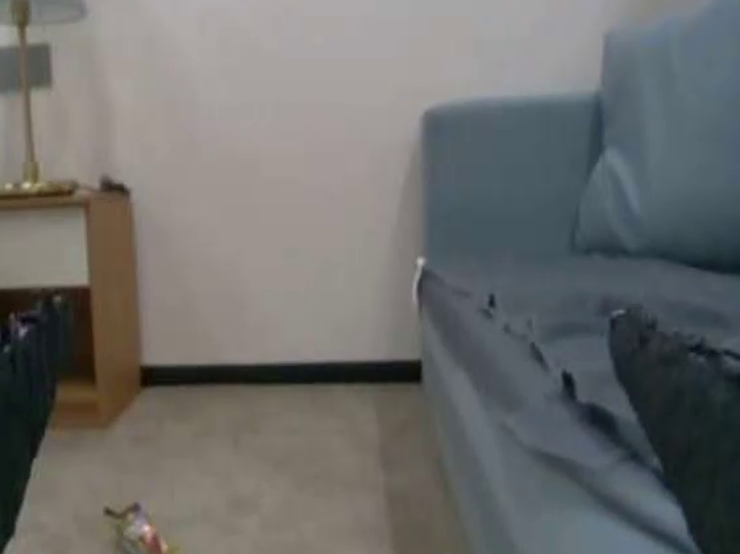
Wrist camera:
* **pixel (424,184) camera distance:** 1.72 m
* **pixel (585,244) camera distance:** 1.59 m
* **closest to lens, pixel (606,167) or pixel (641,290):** pixel (641,290)
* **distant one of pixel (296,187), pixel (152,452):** pixel (296,187)
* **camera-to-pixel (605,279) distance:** 1.08 m
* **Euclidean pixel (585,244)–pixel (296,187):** 0.76 m
